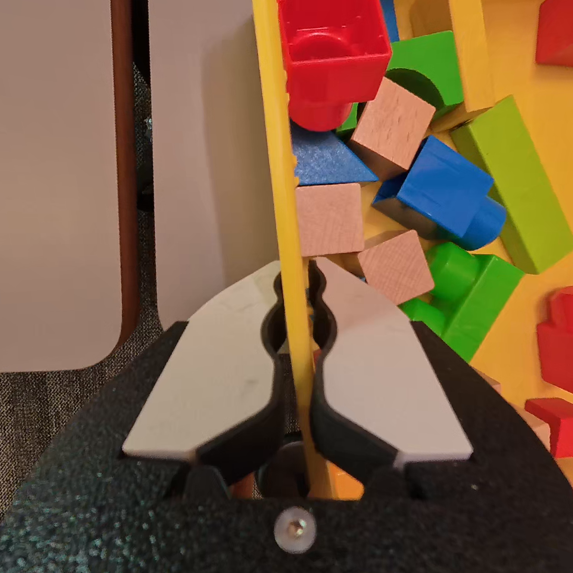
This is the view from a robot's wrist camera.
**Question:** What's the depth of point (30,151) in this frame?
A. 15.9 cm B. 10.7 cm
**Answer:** A.

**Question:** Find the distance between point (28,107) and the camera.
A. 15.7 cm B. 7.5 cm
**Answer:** A.

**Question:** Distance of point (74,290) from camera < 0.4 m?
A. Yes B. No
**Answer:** A.

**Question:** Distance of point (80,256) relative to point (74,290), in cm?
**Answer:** 1.7 cm

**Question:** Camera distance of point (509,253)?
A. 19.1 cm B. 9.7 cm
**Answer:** A.

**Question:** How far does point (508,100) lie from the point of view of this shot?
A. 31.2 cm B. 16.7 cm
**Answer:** B.

